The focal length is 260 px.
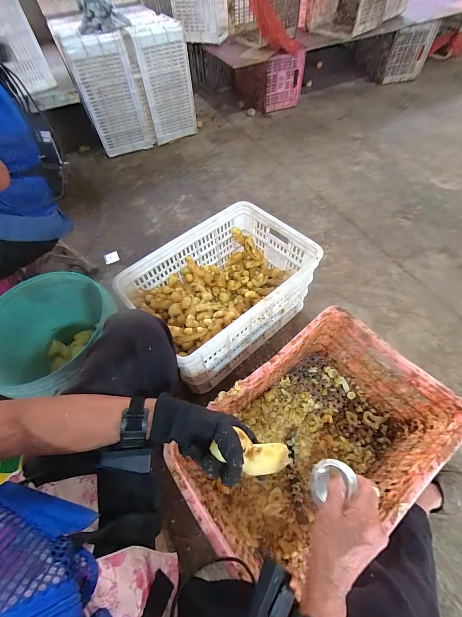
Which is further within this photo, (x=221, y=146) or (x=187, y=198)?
(x=221, y=146)

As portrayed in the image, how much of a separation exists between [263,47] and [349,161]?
76.5cm

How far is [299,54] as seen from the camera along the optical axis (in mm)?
1473

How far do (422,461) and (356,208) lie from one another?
1.063 meters

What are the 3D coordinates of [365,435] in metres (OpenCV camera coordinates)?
(0.374, 0.353, 0.719)

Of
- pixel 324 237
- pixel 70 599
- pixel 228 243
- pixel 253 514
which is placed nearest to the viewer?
pixel 70 599

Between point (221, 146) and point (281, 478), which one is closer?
point (281, 478)

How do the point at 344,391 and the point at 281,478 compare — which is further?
the point at 344,391

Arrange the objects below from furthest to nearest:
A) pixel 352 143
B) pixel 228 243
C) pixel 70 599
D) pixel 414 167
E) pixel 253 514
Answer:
1. pixel 352 143
2. pixel 414 167
3. pixel 228 243
4. pixel 253 514
5. pixel 70 599

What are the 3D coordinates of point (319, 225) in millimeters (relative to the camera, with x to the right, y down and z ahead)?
(403, -375, 1175)

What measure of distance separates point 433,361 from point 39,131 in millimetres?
1443

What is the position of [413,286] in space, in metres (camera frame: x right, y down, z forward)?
(0.693, -0.085, 0.984)

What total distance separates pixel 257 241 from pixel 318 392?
21.84 inches

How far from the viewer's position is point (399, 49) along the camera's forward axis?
1711 mm

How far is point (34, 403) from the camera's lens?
34.6 centimetres

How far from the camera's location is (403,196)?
4.084ft

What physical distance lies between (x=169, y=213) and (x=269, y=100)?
45.60 inches

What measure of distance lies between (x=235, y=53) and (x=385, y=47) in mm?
1060

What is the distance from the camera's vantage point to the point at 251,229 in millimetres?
926

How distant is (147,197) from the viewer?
53.07 inches

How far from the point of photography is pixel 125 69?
4.591 ft

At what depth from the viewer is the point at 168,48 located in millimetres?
1397

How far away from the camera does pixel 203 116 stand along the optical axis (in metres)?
2.015
